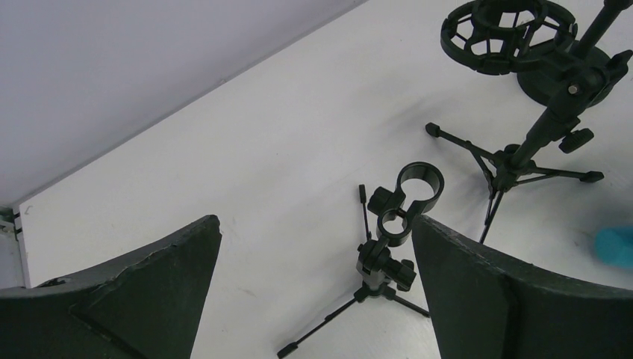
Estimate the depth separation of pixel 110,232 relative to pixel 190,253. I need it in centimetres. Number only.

33.6

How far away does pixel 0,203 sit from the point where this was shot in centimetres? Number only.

49.7

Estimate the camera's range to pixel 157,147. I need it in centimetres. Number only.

49.5

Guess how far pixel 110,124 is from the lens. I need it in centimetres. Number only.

50.0

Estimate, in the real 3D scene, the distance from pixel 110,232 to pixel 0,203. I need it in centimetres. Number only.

21.1

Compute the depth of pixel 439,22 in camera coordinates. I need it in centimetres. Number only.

50.1

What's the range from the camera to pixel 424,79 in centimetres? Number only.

46.2

